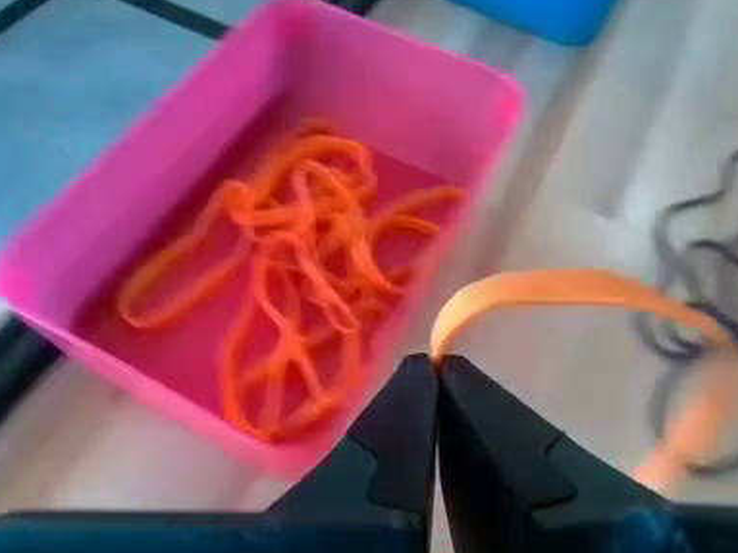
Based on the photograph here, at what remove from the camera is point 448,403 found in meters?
0.087

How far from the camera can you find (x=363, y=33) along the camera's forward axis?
27.8 centimetres

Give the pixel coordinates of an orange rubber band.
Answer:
[609, 293]

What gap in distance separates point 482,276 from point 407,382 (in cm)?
20.1

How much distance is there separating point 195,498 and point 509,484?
0.630 feet

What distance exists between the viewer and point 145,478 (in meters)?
0.231

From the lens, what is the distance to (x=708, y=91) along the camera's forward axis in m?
0.366

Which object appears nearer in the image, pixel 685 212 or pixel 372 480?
pixel 372 480

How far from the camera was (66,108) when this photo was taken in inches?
58.92

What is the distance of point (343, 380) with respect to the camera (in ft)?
0.805

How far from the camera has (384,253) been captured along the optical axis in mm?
286

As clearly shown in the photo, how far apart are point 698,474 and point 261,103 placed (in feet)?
0.837

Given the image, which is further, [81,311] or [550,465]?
[81,311]

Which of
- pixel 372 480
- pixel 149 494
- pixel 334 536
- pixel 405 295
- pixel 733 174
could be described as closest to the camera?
pixel 334 536

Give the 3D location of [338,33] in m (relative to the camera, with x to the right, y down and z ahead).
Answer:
(-0.014, -0.110, 0.283)

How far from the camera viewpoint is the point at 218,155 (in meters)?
0.295

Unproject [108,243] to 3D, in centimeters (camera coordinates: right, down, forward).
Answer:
(-10.3, -1.3, 24.8)

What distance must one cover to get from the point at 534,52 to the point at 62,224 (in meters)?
0.285
